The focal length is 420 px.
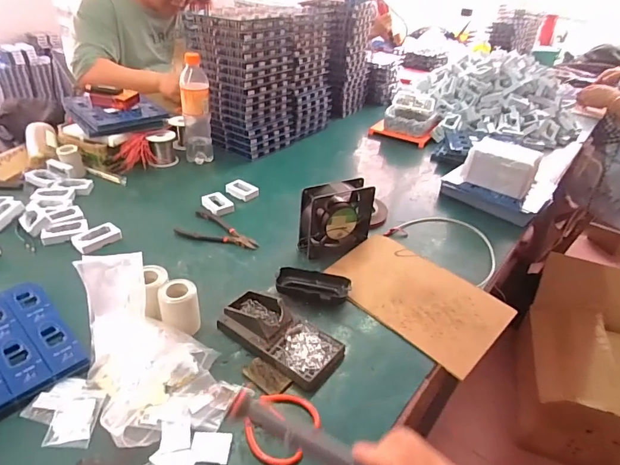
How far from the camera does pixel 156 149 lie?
947 mm

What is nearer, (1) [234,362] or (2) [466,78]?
(1) [234,362]

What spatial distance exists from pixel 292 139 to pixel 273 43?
0.822 ft

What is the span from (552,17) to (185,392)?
2547 mm

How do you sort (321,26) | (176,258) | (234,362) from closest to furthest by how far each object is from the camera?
(234,362) → (176,258) → (321,26)

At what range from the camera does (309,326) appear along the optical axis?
57.3cm

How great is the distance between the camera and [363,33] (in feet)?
4.112

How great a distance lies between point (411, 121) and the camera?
1.149 m

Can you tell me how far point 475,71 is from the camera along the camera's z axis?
4.132 feet

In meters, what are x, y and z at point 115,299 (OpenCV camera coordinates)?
(-0.234, 0.080, 0.504)

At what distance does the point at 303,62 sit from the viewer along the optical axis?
1.080m

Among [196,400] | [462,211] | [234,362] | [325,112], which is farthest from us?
[325,112]

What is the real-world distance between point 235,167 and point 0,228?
475 mm

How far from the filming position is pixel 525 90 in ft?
4.129

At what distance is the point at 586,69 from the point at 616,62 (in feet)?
0.577

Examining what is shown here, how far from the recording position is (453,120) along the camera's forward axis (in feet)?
3.852

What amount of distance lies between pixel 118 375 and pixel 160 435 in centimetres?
9.6

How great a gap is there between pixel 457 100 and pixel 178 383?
1123mm

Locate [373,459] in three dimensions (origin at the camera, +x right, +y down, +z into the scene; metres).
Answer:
(0.049, 0.174, 0.320)

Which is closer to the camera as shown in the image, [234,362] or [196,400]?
[196,400]

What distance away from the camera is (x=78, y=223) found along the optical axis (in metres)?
0.739

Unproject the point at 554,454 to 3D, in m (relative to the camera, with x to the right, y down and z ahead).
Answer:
(0.703, 0.640, 1.209)

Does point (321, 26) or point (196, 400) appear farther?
point (321, 26)
